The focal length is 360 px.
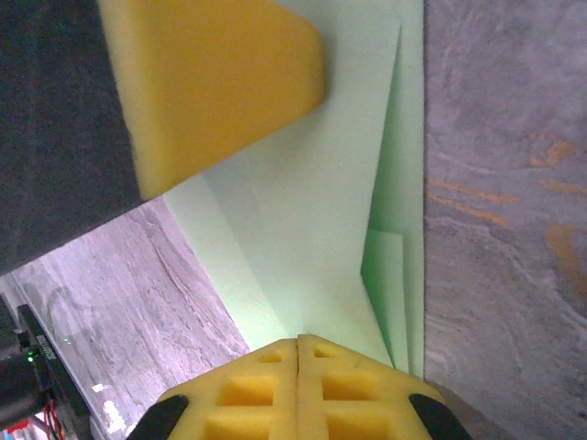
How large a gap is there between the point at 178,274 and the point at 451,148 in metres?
0.110

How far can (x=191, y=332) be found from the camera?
5.49 inches

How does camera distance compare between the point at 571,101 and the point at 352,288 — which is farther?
the point at 352,288

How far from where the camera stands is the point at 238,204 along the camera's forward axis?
103 mm

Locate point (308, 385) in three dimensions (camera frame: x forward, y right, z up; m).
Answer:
(0.067, 0.003, -0.031)

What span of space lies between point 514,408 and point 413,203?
4.0 centimetres

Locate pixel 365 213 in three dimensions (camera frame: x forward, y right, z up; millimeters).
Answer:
(75, 15, 2)

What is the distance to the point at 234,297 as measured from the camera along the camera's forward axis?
11.4cm

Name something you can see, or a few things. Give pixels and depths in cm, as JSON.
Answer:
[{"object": "paper", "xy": [312, 230], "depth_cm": 8.6}]

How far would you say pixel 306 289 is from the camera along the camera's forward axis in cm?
9.1

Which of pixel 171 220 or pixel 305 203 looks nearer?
pixel 305 203

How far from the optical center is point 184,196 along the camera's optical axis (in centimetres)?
12.3

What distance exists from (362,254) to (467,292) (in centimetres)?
2.2

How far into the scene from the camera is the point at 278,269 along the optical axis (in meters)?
0.097

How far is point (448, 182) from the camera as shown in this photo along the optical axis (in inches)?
2.43

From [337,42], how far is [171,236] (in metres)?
0.095

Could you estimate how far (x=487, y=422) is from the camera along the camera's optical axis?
65 mm
